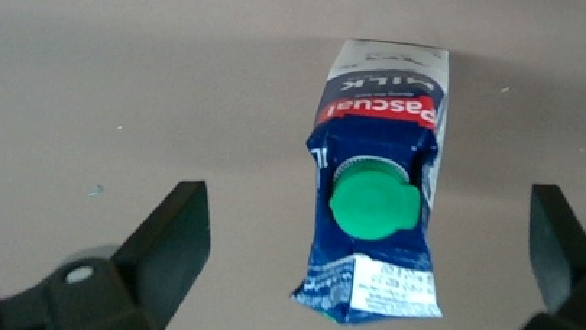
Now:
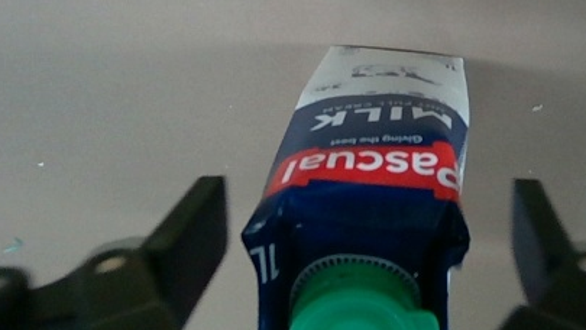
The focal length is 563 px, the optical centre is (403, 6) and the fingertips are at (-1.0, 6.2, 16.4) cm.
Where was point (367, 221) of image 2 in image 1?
[379, 136]
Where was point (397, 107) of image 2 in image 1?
[397, 77]
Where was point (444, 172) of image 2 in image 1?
[425, 113]
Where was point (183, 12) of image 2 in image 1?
[233, 11]
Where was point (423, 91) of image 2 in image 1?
[415, 69]
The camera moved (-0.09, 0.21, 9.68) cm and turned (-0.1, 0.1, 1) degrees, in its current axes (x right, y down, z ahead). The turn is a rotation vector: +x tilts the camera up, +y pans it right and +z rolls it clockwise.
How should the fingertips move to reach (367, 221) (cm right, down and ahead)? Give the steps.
Same point in image 1: (379, 136)
Lens distortion: small
With the camera's turn undone = (379, 136) rotated by (0.1, -0.1, -1) degrees = (380, 135)
Shift in y = 135 - 221 = -86 px
Pixels from centre = 135 - 6 = 129 px
Depth = (focal length * move down - pixels from centre * move ahead) / shift = (563 * 0.21 - 129 * 9.68) / (-86) = (118.23 - 1248.72) / (-86) = -1130.49 / (-86) = 13.1 cm
Right of the camera = (x - centre x) * depth / focal length = (367 - 403) * 13.1 / 563 = -0.8 cm
Down from the camera = (y - centre y) * depth / focal length = (221 - 6) * 13.1 / 563 = 5.0 cm
Offset = (right, down, depth) - fingertips = (-0.8, 5.0, 13.1) - (-1.0, 6.2, 16.4) = (0.2, -1.2, -3.3) cm
Between the fingers? maybe
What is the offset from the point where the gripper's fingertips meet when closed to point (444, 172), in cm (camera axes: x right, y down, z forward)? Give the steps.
Same point in image 1: (425, 113)
Lens distortion: small
With the camera's turn undone = (425, 113) rotated by (0.1, -0.1, -1) degrees = (426, 112)
Shift in y = 112 - 172 = -60 px
Pixels from centre = 112 - 6 = 106 px
Depth = (focal length * move down - pixels from centre * move ahead) / shift = (563 * 0.21 - 106 * 9.68) / (-60) = (118.23 - 1026.08) / (-60) = -907.85 / (-60) = 15.1 cm
Right of the camera = (x - centre x) * depth / focal length = (444 - 403) * 15.1 / 563 = 1.1 cm
Down from the camera = (y - centre y) * depth / focal length = (172 - 6) * 15.1 / 563 = 4.5 cm
Offset = (right, down, depth) - fingertips = (1.1, 4.5, 15.1) - (-1.0, 6.2, 16.4) = (2.1, -1.7, -1.3) cm
Between the fingers? maybe
